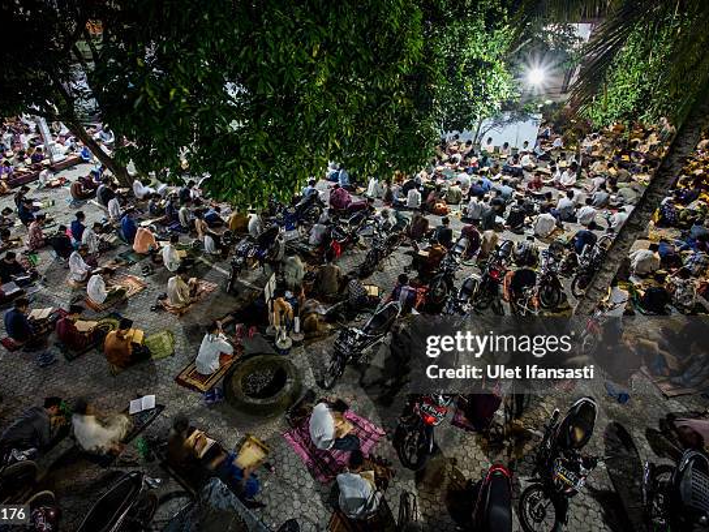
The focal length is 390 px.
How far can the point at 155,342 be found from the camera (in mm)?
9520

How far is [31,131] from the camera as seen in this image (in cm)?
2618

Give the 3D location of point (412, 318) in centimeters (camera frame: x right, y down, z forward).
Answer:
(166, 152, 1117)

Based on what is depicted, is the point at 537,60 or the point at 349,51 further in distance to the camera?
the point at 537,60

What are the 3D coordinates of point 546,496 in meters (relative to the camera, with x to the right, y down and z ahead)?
(3.30, 3.95, 6.77)

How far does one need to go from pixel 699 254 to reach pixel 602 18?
953 centimetres

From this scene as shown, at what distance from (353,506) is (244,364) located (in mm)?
4155

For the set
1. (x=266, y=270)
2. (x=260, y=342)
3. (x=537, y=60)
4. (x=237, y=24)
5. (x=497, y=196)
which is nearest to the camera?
(x=237, y=24)

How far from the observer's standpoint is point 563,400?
8968 millimetres

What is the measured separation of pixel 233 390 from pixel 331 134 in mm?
5767

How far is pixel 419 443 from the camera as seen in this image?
24.0ft

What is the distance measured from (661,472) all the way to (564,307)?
5519 mm

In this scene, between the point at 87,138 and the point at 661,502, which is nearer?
the point at 661,502

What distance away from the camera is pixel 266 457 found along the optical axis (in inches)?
290

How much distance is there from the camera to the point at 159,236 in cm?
1488

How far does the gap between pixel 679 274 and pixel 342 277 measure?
10.7 meters

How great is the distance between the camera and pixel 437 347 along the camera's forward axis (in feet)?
34.1

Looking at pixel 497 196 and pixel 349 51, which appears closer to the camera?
pixel 349 51

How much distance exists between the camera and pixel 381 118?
843 centimetres

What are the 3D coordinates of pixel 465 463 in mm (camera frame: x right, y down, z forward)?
(2149, 3823, 7563)

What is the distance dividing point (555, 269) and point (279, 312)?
852 centimetres

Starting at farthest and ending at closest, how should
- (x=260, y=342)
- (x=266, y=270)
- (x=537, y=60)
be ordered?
(x=537, y=60) > (x=266, y=270) > (x=260, y=342)

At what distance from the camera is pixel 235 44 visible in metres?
6.03
